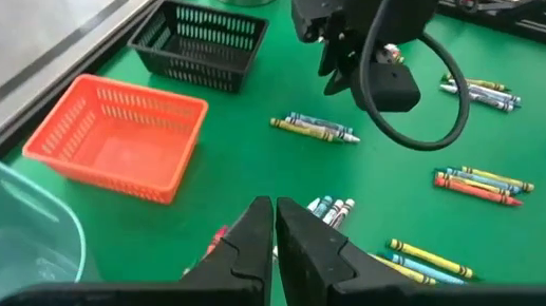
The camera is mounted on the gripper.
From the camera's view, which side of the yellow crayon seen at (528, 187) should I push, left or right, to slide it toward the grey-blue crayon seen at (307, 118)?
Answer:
right
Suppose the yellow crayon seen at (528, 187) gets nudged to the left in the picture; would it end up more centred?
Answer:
yes
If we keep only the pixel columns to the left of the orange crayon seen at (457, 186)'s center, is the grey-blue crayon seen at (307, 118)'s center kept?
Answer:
yes
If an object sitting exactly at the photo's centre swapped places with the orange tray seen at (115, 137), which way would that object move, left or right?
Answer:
left
